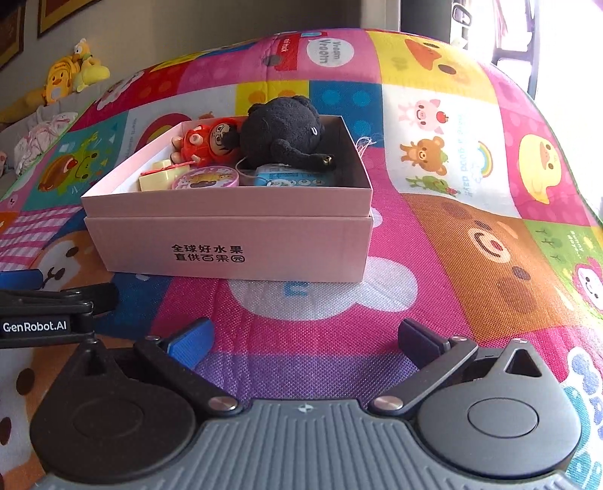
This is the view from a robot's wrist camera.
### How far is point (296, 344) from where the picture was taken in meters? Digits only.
0.147

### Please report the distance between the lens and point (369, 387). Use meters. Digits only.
0.126

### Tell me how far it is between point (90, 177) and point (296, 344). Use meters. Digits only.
0.410

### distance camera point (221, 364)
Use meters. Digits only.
0.137

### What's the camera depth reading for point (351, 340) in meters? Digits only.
0.148

